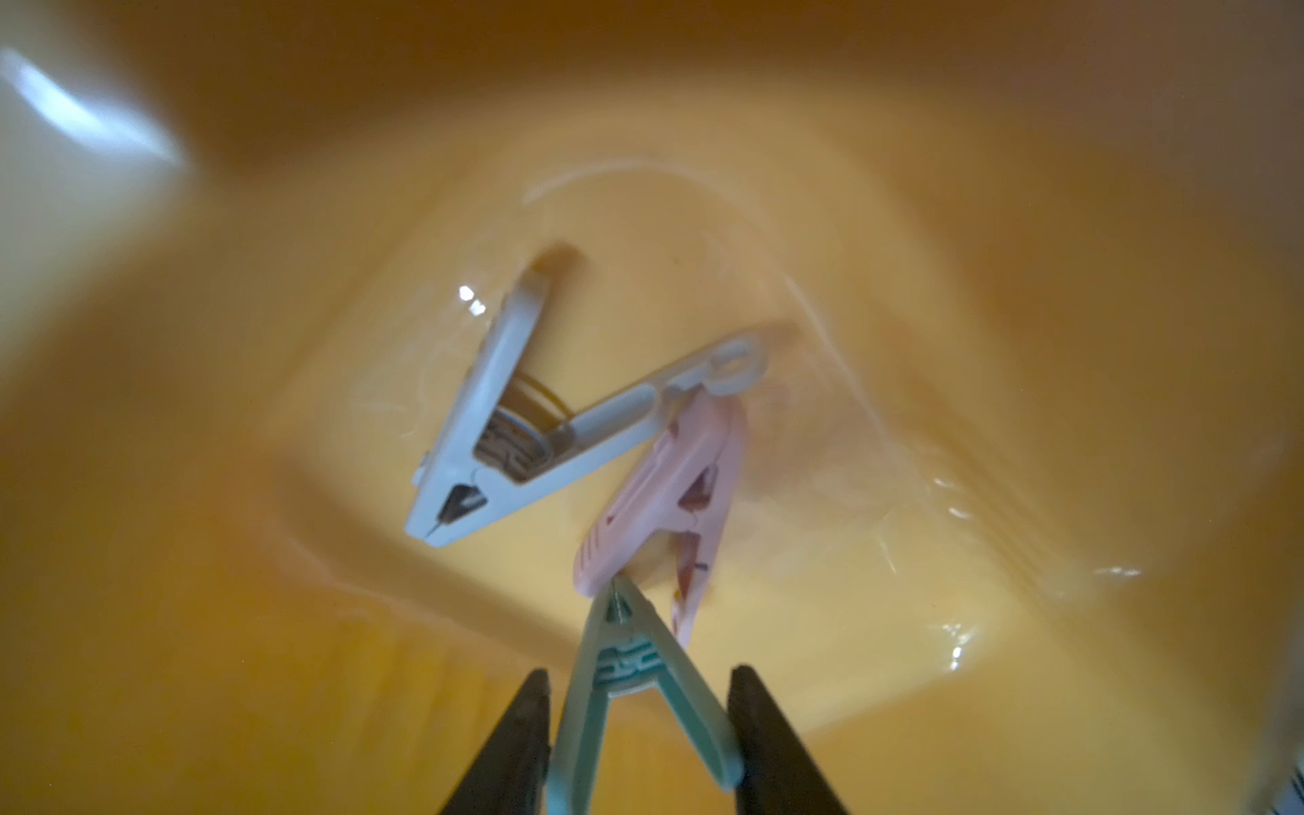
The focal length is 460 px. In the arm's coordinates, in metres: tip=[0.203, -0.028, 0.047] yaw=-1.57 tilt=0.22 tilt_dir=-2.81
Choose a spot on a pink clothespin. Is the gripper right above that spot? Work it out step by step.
Pink clothespin: at (676, 494)
Where the gripper would land: (642, 666)
Offset right in the picture ≈ 0.009 m
Offset up in the picture ≈ 0.027 m
Picture right, in the arm's axes = (cos(yaw), sin(yaw)) = (cos(-1.57), sin(-1.57)) = (0.001, -1.000)
Picture up, in the arm's axes = (-sin(yaw), cos(yaw)) = (1.000, 0.001)
Move = offset right × picture right + offset up × picture up = 0.009 × (0.001, -1.000) + 0.027 × (1.000, 0.001) = (0.027, -0.009) m
Target = tip + move = (0.203, -0.028) + (0.027, -0.009) = (0.230, -0.037) m
Length of the move = √(0.027² + (-0.009)²) = 0.028 m
Lined up (within 0.02 m)? 0.028 ≥ 0.02, so no
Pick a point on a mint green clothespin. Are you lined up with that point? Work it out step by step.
Mint green clothespin: at (631, 657)
Where the gripper would land: (642, 666)
Offset right in the picture ≈ -0.002 m
Offset up in the picture ≈ 0.003 m
Picture right, in the arm's axes = (cos(yaw), sin(yaw)) = (cos(-1.57), sin(-1.57)) = (0.001, -1.000)
Picture up, in the arm's axes = (-sin(yaw), cos(yaw)) = (1.000, 0.001)
Move = offset right × picture right + offset up × picture up = -0.002 × (0.001, -1.000) + 0.003 × (1.000, 0.001) = (0.003, 0.002) m
Target = tip + move = (0.203, -0.028) + (0.003, 0.002) = (0.206, -0.026) m
Length of the move = √(0.003² + 0.002²) = 0.004 m
Lined up (within 0.02 m)? 0.004 < 0.02, so yes
